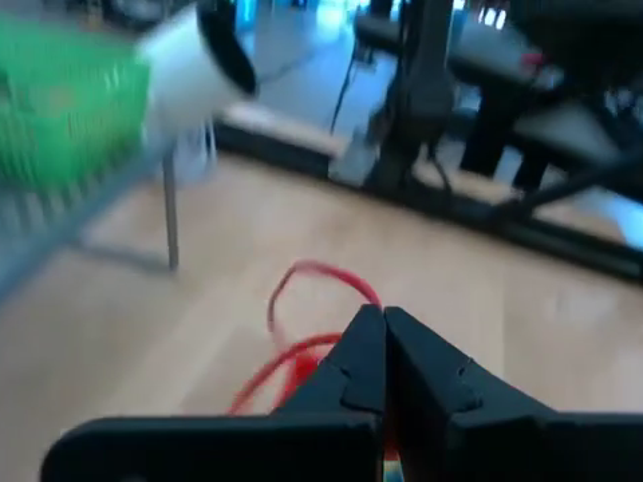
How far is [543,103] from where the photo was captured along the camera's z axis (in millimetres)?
785

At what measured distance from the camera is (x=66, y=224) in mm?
248

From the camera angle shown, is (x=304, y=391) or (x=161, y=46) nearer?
(x=304, y=391)

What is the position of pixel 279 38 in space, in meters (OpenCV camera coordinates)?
(-0.426, -2.072, 4.461)

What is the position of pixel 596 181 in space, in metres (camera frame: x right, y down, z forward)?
(0.314, -0.068, 0.476)

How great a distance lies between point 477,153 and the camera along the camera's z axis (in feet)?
2.734

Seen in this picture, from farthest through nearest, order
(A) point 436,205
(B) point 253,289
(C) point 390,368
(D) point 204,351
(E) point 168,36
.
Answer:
(A) point 436,205, (E) point 168,36, (B) point 253,289, (D) point 204,351, (C) point 390,368

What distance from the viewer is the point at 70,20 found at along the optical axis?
12.485 feet

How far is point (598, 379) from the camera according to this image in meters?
0.388

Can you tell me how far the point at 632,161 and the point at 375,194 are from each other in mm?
298

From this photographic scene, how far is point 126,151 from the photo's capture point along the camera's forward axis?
319mm

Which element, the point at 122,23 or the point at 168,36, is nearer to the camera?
the point at 168,36

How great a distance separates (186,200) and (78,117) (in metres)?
0.274

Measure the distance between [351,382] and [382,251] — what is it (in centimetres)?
44.1

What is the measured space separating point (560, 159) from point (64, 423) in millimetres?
767

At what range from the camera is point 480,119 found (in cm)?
80.4

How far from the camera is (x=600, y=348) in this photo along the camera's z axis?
423mm

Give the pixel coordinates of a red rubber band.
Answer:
[314,328]
